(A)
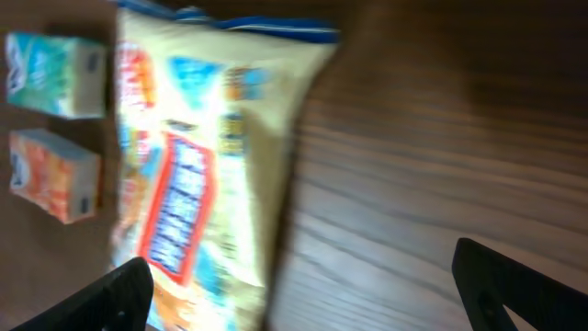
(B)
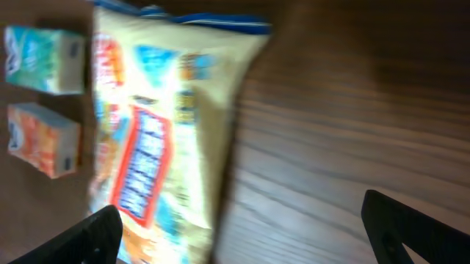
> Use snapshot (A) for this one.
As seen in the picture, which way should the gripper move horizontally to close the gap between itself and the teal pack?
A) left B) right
A
